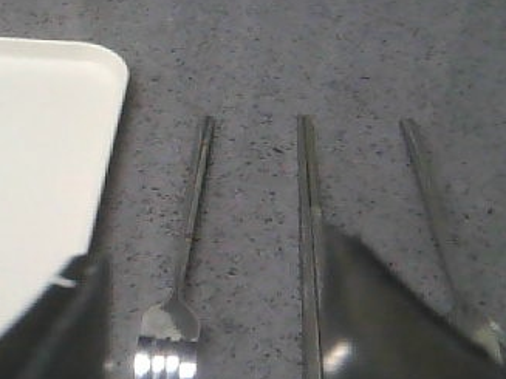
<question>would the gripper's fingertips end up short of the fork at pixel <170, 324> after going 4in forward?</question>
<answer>Yes.</answer>
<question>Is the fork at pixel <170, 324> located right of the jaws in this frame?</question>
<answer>No.</answer>
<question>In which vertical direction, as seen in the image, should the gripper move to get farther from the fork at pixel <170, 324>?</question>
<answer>Up.</answer>
